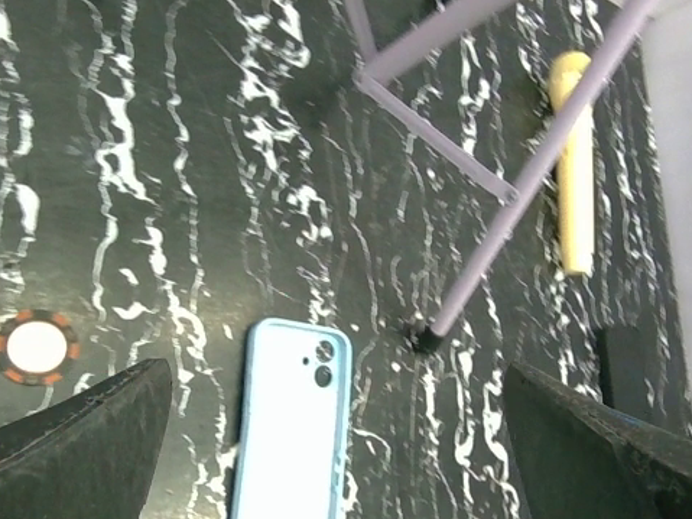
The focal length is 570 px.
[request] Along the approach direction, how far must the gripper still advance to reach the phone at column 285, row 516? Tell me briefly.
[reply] Roughly 0.048 metres.
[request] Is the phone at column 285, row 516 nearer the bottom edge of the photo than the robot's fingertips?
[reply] Yes.
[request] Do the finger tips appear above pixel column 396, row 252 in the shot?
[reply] No.
